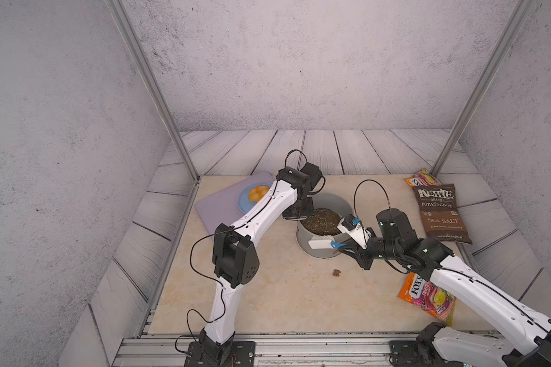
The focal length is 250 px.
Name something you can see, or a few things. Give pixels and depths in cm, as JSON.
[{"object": "orange Fox's candy bag", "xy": [423, 179], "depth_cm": 117.5}, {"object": "brown Kettle chips bag", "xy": [443, 222], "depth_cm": 103.0}]
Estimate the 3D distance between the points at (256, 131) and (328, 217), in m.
0.478
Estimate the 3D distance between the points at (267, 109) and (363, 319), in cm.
84.1
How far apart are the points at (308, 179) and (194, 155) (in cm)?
74.4
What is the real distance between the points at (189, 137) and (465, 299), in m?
1.108
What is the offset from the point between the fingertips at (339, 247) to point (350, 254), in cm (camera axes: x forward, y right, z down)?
-3.0, 2.9, 1.3
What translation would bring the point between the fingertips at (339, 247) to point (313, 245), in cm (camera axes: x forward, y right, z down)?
7.0, -7.1, 0.7
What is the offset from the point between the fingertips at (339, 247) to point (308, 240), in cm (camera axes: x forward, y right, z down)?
7.0, -9.0, -0.8
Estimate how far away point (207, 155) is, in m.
1.175
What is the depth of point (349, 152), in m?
1.169
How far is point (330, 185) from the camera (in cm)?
121.1
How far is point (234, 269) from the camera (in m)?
0.543
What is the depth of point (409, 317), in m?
0.821
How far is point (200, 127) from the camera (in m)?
1.065
